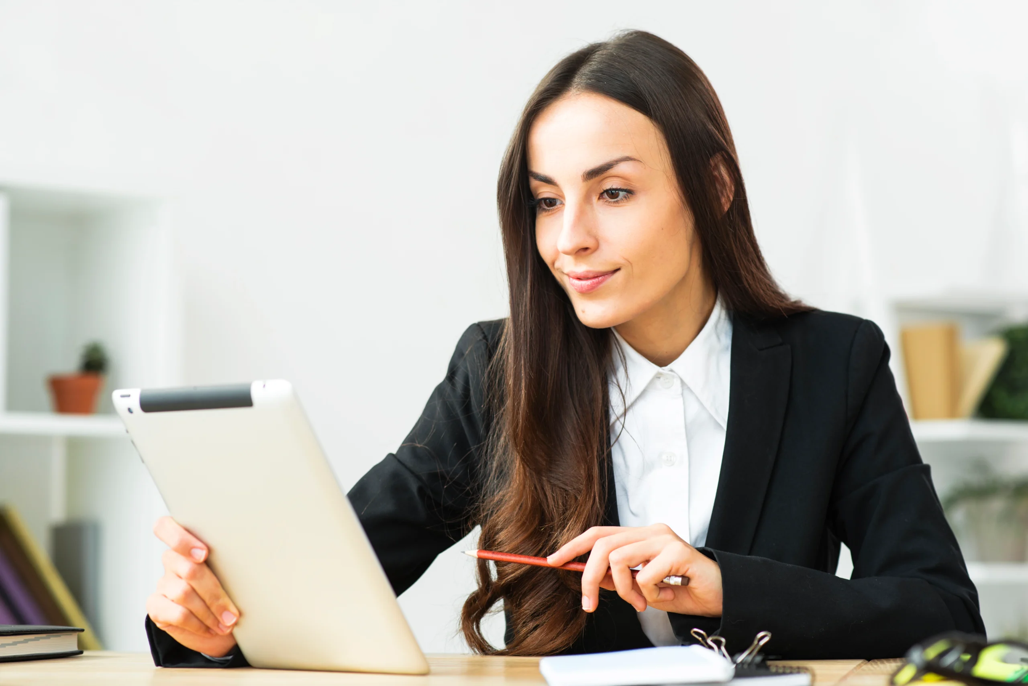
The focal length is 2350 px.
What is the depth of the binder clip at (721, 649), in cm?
206.7
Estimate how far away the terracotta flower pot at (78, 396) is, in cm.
278.9
